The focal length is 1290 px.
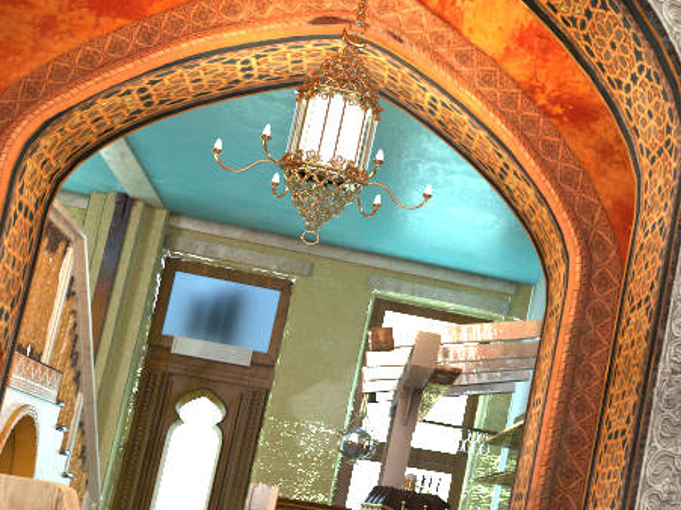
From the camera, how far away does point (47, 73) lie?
9076 mm

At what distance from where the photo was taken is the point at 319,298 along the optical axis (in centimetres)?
1669

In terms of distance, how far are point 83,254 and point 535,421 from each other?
14.0ft

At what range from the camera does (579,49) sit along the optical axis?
6.80 m

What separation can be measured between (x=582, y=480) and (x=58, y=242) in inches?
184

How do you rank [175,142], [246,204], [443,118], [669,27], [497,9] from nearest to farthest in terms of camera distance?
[669,27] < [497,9] < [443,118] < [175,142] < [246,204]

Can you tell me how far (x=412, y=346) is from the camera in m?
9.99

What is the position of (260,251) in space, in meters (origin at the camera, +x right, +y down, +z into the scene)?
(-0.92, -0.03, 16.80)

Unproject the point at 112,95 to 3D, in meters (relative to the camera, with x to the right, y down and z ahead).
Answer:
(-1.44, -1.02, 9.38)

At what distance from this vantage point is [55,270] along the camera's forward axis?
11.1m

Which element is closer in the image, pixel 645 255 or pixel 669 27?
pixel 669 27

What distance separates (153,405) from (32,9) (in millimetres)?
8131

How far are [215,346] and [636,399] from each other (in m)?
11.3

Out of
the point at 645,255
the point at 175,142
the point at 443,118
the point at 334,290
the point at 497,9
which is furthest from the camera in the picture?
the point at 334,290

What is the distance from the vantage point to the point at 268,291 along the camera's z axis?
16879mm

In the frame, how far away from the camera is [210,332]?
1678 centimetres

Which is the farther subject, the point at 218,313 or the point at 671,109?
the point at 218,313

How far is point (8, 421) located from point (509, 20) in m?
4.54

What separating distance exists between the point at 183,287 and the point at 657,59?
11.5 metres

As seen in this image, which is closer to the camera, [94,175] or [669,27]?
[669,27]

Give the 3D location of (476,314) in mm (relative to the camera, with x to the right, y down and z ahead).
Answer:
(1717, 747, 16771)

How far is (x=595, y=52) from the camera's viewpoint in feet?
21.7

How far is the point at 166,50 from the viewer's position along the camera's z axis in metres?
9.04
